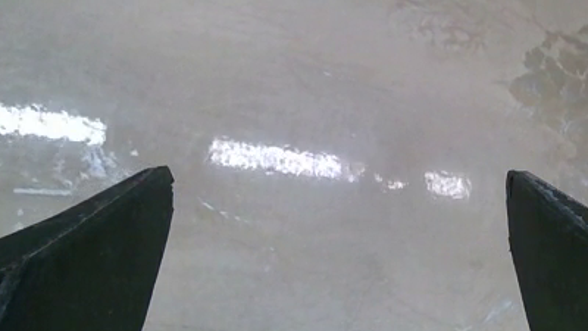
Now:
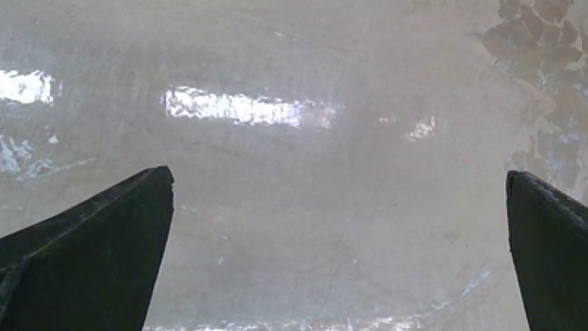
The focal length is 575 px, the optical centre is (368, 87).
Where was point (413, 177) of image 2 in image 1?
[442, 207]
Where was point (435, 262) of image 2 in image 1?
[460, 288]
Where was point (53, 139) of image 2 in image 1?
[134, 152]
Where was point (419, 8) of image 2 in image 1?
[452, 56]
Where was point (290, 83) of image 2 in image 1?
[334, 116]
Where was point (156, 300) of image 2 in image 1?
[209, 299]
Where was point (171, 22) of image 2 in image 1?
[236, 59]
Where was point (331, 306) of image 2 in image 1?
[362, 320]
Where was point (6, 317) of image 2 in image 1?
on the gripper
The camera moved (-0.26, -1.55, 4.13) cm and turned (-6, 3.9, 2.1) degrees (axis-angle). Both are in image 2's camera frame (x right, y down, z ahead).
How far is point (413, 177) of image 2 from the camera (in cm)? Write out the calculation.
Same point in image 1: (442, 207)
Lens distortion: small
With the camera's turn undone = (442, 207) rotated by (6, -3.9, -2.1) degrees = (405, 143)
Shift in y = 143 - 177 = -34 px
Pixels from centre = 143 - 87 = 56 px
Depth = (focal length * move down - pixels from centre * move ahead) / shift = (575 * (-1.55) - 56 * 4.13) / (-34) = (-891.25 - 231.28) / (-34) = -1122.53 / (-34) = 33.0 cm
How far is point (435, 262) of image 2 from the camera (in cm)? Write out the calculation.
Same point in image 1: (460, 288)
Lens distortion: small
With the camera's turn undone = (460, 288) rotated by (6, -3.9, -2.1) degrees = (424, 219)
Shift in y = 219 - 262 = -43 px
Pixels from centre = 219 - 87 = 132 px
Depth = (focal length * move down - pixels from centre * move ahead) / shift = (575 * (-1.55) - 132 * 4.13) / (-43) = (-891.25 - 545.16) / (-43) = -1436.41 / (-43) = 33.4 cm
